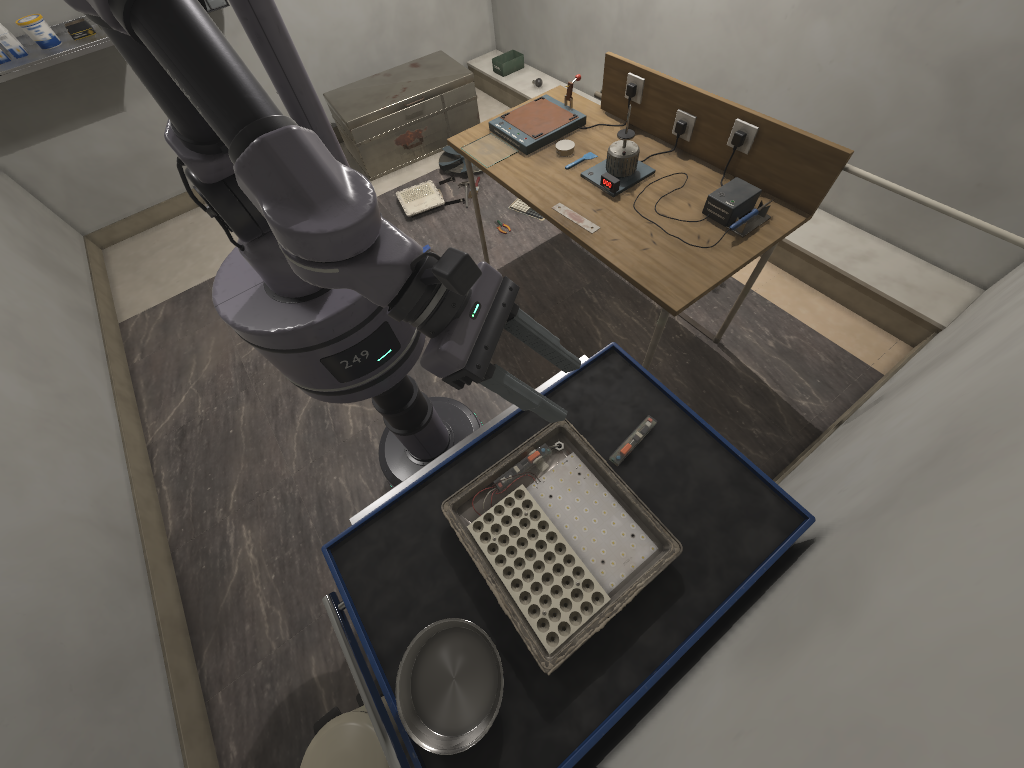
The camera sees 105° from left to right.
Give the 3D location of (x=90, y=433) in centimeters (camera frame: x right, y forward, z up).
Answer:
(-180.9, 169.6, -21.2)

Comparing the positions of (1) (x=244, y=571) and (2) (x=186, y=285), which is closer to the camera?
(1) (x=244, y=571)

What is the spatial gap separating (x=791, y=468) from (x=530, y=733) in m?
1.418

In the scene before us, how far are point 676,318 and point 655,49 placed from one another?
1.681 meters

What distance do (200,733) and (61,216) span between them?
3221 millimetres

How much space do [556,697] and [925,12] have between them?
251.0cm

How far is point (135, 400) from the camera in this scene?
6.874ft

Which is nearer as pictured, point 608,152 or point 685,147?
point 608,152

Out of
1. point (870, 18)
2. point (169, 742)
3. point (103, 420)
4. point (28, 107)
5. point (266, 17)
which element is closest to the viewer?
point (266, 17)

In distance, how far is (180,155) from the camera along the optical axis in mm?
495

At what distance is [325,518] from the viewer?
168.6 cm

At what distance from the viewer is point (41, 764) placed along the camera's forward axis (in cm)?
93.7

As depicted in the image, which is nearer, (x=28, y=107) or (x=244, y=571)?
(x=244, y=571)

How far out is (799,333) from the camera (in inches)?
76.07

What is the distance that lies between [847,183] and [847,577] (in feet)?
7.605

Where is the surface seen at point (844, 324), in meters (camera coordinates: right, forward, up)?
(1.628, 1.934, 0.291)

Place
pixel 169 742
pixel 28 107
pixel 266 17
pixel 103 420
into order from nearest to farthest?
pixel 266 17 < pixel 169 742 < pixel 103 420 < pixel 28 107

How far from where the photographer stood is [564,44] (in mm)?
2867

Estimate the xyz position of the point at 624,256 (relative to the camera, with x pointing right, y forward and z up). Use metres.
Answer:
(0.360, 1.266, 0.408)

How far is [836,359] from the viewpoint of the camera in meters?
1.843

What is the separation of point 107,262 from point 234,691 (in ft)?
9.720

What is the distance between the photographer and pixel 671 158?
59.19 inches

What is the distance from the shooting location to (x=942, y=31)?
1.458m
